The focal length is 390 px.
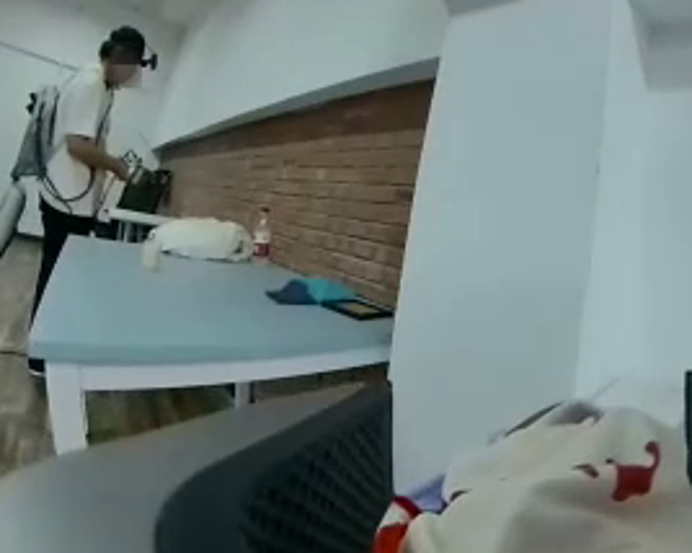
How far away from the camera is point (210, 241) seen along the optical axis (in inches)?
61.02

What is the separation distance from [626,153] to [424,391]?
0.546m

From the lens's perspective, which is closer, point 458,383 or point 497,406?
point 497,406

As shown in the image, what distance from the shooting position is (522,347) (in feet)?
1.770

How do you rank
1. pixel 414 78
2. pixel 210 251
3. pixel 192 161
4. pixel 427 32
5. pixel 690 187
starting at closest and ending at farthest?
pixel 690 187 < pixel 427 32 < pixel 414 78 < pixel 210 251 < pixel 192 161

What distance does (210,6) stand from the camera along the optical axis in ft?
12.114

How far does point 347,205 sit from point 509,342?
0.860m

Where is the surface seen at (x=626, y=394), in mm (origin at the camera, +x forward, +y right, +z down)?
(502, 408, 209)

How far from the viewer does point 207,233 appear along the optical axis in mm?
1558

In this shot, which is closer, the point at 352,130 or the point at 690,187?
the point at 690,187

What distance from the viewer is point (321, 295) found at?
1054mm

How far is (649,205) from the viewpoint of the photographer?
0.509 m

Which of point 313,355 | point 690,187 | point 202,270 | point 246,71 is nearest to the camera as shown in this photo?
point 690,187

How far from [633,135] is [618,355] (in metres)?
0.376

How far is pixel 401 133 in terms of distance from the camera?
43.71 inches

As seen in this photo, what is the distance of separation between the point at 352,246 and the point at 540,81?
833 mm

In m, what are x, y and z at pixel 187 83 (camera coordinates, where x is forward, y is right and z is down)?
(3.561, -1.562, -1.629)

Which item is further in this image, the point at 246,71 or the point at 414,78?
the point at 246,71

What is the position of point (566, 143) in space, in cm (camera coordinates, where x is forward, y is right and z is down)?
(47.4, 30.4, -19.0)

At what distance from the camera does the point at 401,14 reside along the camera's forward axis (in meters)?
0.964

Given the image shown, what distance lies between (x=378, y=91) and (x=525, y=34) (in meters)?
0.739

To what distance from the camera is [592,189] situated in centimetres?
44.1

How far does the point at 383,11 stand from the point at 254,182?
3.830 feet
